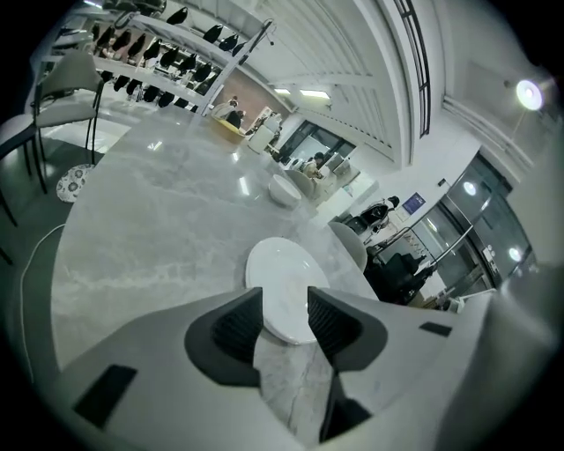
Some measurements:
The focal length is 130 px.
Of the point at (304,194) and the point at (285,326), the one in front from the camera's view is the point at (285,326).
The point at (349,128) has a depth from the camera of 341.7 centimetres.
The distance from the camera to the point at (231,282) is 13.3 centimetres.
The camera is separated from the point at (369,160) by 291.2 centimetres.
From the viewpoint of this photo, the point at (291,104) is 447.7 centimetres away.
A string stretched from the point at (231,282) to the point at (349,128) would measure 493.0 centimetres.
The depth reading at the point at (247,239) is 19.6 centimetres.
